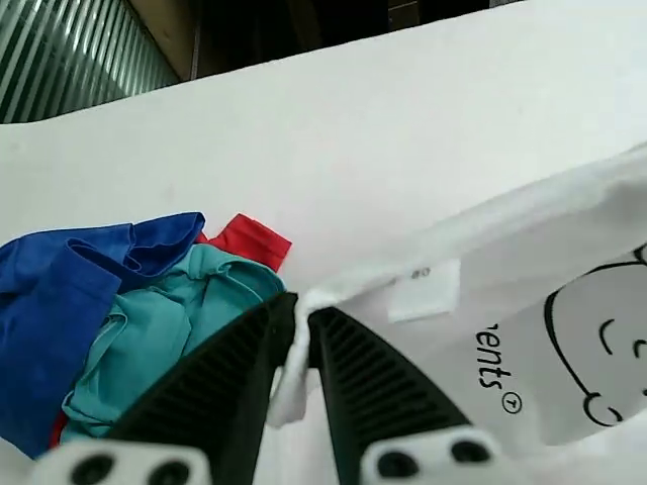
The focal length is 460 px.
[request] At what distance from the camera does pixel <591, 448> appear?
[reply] approximately 29.1 cm
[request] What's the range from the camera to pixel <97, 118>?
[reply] approximately 55.6 cm
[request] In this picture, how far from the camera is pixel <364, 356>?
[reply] approximately 10.3 cm
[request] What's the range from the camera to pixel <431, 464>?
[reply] approximately 7.0 cm
